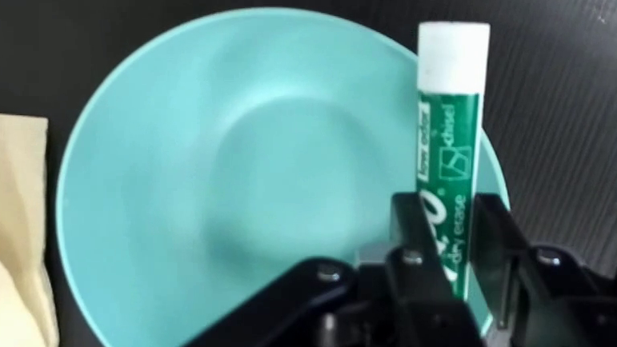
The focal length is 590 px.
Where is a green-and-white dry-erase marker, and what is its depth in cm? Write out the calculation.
Location: (452, 126)
Endpoints: (418, 155), (478, 160)
Apparent span = √((478 - 418)² + (160 - 155)²) = 60 px
Real span ≈ 1.7 cm
Depth = focal length × real span / apparent span = 590 × 1.7 / 60 = 16.7 cm
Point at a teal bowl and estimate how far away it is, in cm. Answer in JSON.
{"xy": [278, 173], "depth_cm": 29.4}
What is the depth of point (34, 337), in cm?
32.5
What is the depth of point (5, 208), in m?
0.312
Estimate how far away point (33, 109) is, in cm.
30.0
